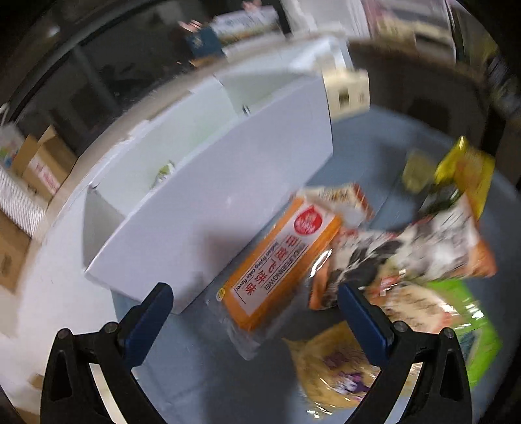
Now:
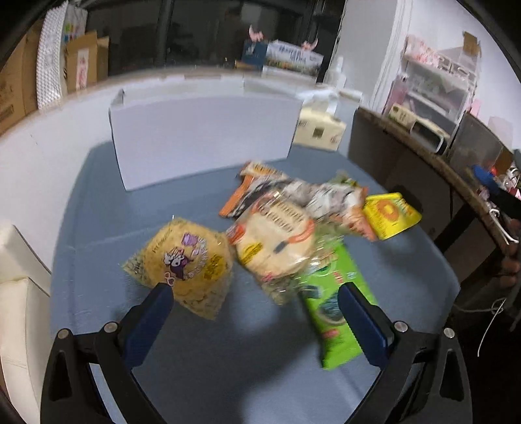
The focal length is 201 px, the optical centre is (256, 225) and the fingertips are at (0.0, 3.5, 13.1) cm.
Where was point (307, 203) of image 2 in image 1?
[426, 269]
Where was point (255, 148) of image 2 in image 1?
[295, 168]
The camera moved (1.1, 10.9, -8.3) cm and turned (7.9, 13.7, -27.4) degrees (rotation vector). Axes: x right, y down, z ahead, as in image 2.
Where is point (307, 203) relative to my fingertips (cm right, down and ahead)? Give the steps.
In image 1: (426, 269)
Lens distortion: too large to triangulate
Depth by eye ≈ 19.3 cm
Right of the camera = (x - centre x) * depth / focal length = (307 - 256) * 19.3 / 201 = 4.9 cm
Down from the camera = (y - centre y) * depth / focal length = (203 - 225) * 19.3 / 201 = -2.1 cm
From the fingertips = (right, down, depth) - fingertips = (4.9, -2.1, 19.3) - (0.0, 3.5, 13.1) = (4.9, -5.6, 6.2) cm
Would the fingertips close on that exact spot? no
